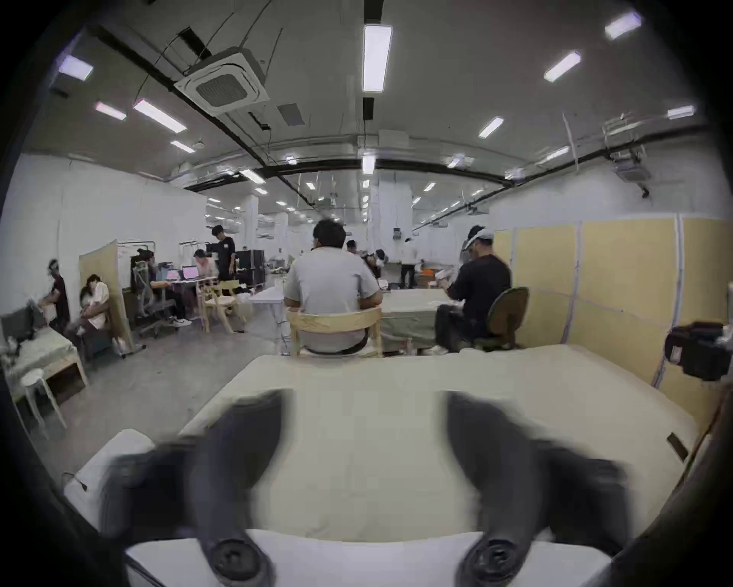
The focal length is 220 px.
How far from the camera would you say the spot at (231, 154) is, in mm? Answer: about 5106 mm
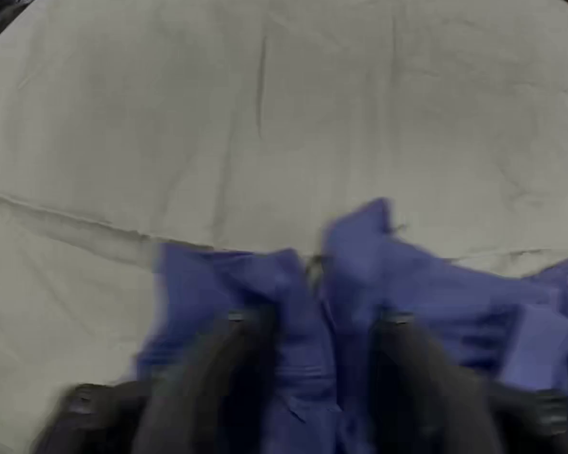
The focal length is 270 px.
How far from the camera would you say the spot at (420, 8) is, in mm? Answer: about 172 mm
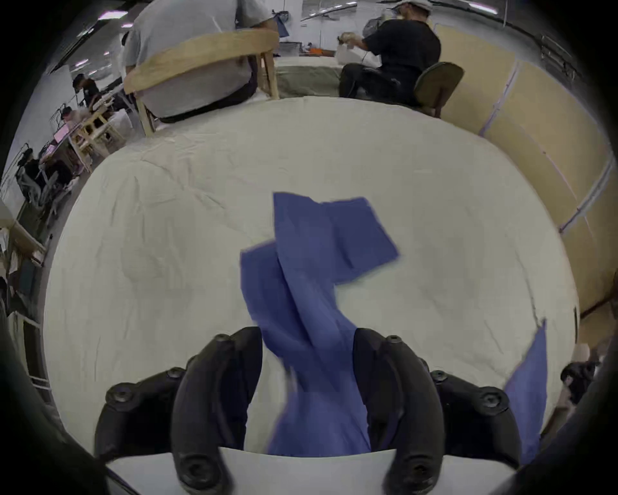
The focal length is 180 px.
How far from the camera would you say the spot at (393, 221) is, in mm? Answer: about 200 mm
